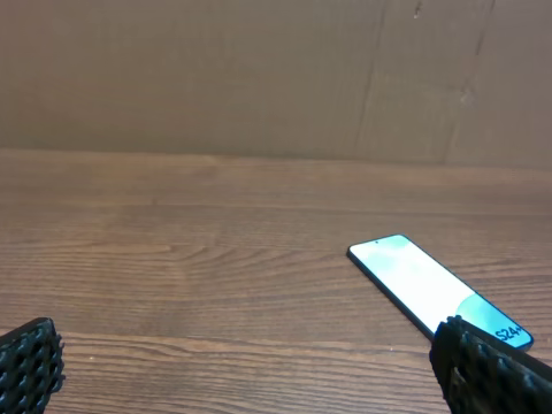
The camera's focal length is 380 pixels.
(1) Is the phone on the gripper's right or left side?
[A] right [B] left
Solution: [A] right
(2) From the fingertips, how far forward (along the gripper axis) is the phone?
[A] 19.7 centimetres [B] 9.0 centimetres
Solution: [A] 19.7 centimetres
